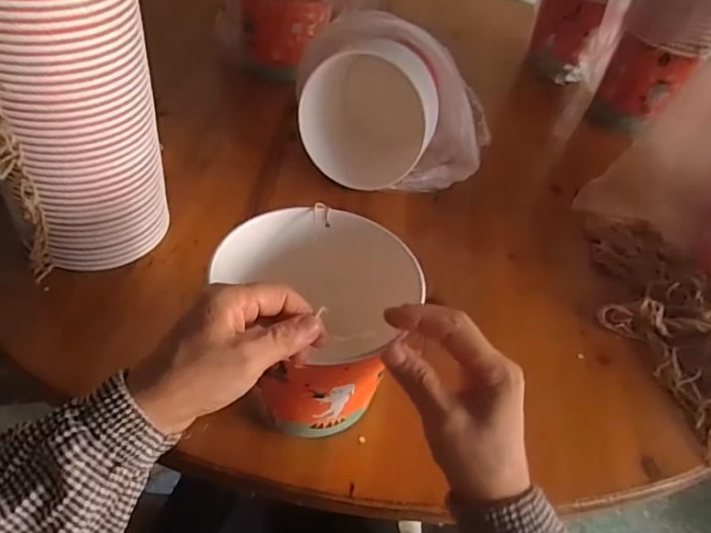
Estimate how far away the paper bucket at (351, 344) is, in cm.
45.2
